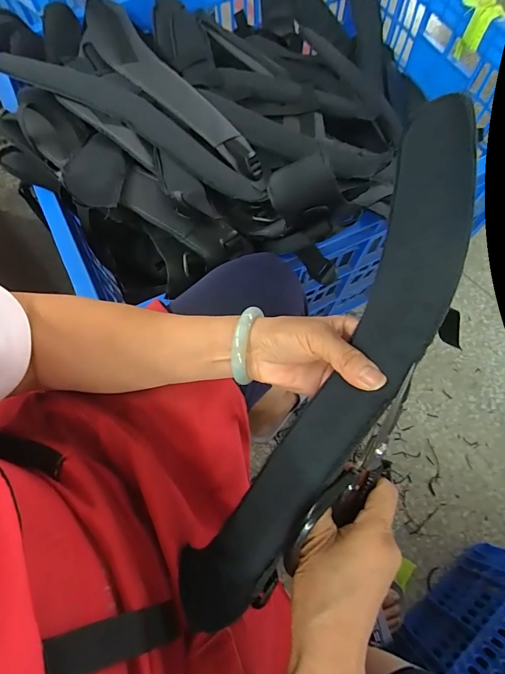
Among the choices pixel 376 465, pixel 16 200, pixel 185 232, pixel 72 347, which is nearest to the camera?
pixel 376 465

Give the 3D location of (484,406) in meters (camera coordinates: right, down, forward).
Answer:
(0.512, 0.154, 0.799)

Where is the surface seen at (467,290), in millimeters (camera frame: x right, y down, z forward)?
(537, -117, 903)

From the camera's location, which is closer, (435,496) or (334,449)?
(334,449)

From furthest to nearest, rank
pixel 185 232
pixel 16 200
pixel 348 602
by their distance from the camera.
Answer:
pixel 16 200, pixel 185 232, pixel 348 602

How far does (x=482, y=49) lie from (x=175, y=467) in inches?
34.47

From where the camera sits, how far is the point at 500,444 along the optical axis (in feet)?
2.520

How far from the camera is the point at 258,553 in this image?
0.276m

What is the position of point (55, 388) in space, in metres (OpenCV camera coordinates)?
(-0.182, 0.048, 0.336)

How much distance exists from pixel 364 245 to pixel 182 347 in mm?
410

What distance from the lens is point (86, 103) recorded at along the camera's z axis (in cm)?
50.0

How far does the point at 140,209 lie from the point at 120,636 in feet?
1.314

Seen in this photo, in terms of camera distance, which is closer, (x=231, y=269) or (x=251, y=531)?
(x=251, y=531)

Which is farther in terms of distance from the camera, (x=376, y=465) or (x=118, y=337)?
(x=118, y=337)

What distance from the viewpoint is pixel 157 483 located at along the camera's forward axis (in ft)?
1.032

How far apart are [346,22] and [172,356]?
994 millimetres

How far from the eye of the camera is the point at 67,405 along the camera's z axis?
336 millimetres

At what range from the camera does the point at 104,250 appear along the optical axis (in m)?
0.576

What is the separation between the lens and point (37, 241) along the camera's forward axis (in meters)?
1.006

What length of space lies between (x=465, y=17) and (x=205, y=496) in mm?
902

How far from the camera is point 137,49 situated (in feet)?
1.845

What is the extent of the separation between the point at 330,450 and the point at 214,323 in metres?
0.143

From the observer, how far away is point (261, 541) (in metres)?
0.278
